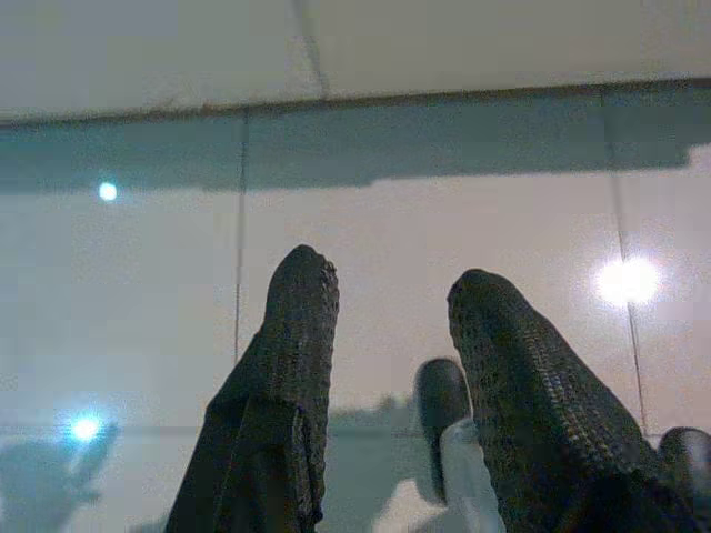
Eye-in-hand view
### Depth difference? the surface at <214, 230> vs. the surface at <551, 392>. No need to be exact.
approximately 64 centimeters

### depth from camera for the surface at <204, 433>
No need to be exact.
approximately 7 centimeters

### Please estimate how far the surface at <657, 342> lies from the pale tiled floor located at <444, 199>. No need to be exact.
approximately 35 centimeters

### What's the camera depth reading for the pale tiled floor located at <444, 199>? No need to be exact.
approximately 67 centimeters

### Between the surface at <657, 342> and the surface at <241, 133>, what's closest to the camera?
the surface at <657, 342>

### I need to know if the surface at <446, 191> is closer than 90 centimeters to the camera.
yes

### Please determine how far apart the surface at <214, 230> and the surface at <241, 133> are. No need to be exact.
approximately 16 centimeters

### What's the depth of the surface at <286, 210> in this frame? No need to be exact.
approximately 70 centimeters

